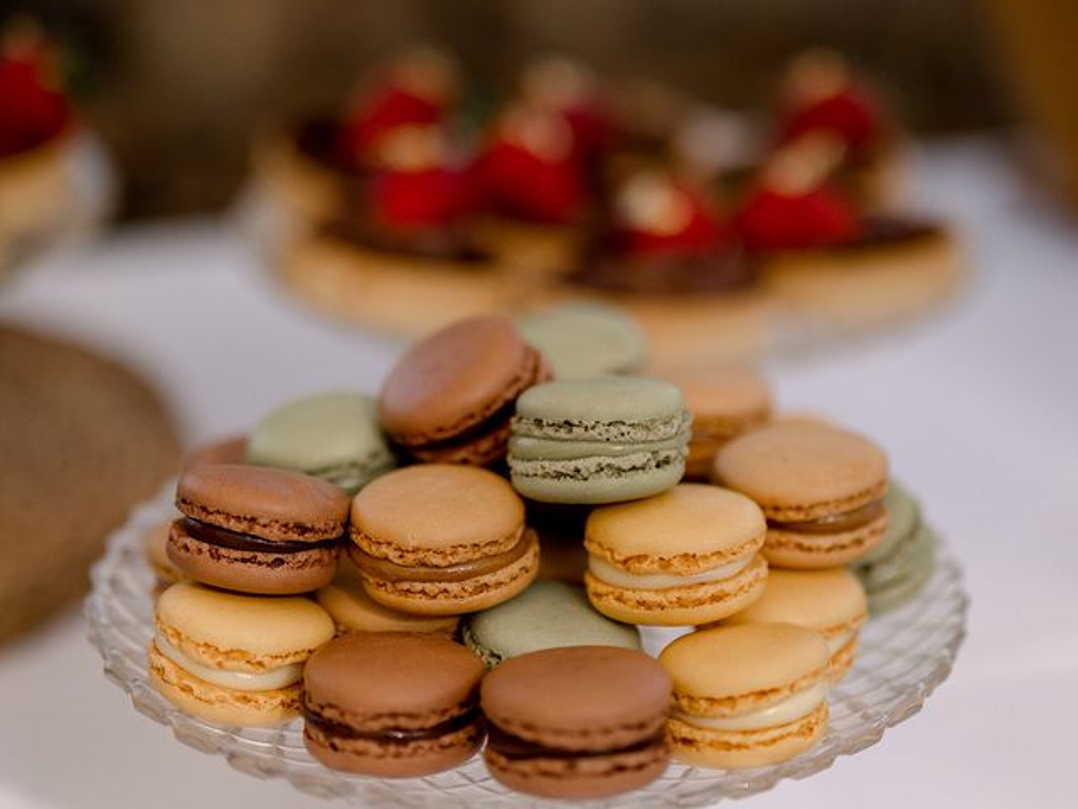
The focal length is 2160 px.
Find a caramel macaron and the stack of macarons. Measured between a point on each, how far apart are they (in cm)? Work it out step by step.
Caramel macaron: at (442, 540), depth ≈ 51.5 cm
Stack of macarons: at (470, 599), depth ≈ 51.8 cm
Offset across the image ≈ 1.6 cm
Depth offset = 51.8 − 51.5 = 0.3 cm
Total distance = √(offset across the image² + depth offset²) = √(1.6² + 0.3²) = 1.6 cm
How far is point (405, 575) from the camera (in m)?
0.52
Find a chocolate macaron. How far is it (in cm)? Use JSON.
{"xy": [576, 722], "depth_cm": 47.7}
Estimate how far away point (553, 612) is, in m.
0.53
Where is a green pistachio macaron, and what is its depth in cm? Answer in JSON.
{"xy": [598, 440], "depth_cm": 52.4}
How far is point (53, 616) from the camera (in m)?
0.67
